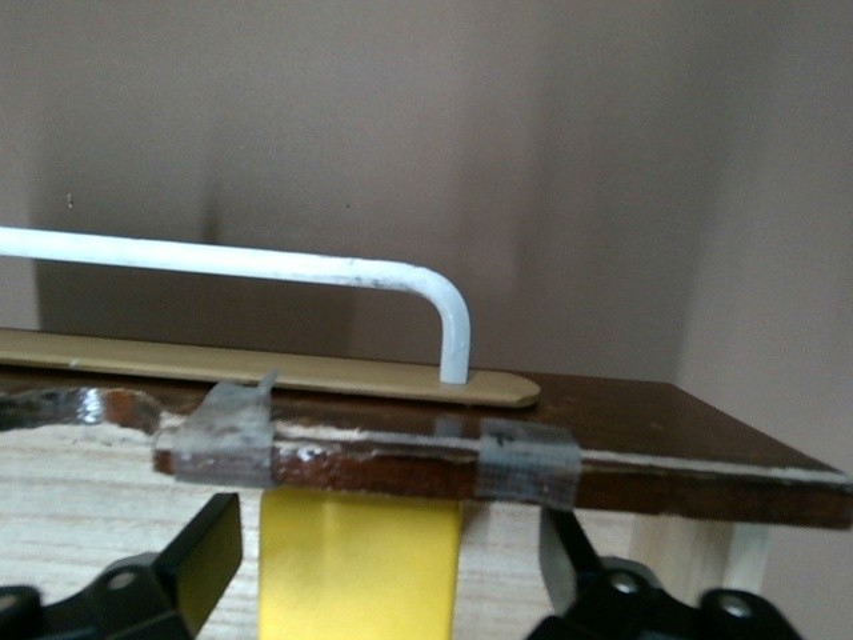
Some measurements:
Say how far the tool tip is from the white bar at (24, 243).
That's about 0.126 meters.
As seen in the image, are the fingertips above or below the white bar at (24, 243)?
In the image, the fingertips are below the white bar at (24, 243).
